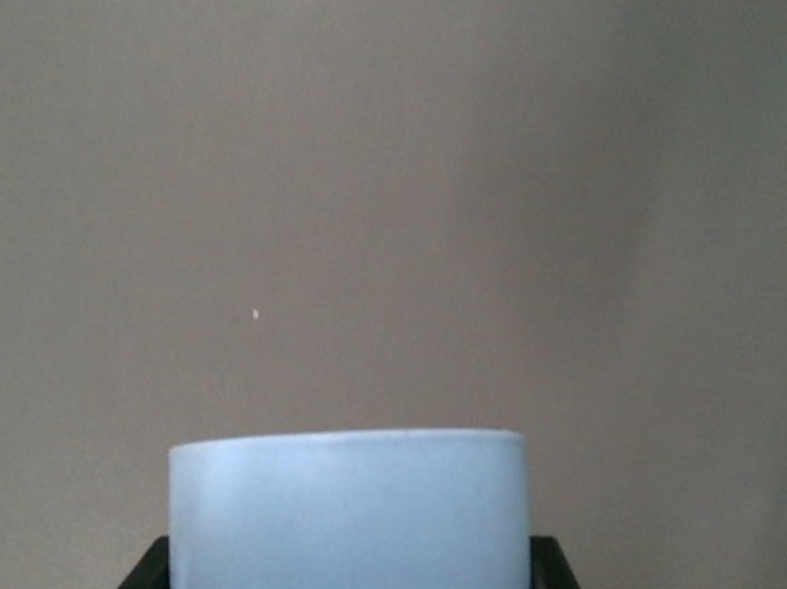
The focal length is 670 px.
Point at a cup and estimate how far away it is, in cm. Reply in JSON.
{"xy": [351, 565], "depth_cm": 11.2}
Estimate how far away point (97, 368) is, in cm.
40.1
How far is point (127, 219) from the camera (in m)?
0.395
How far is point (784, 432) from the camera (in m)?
0.425
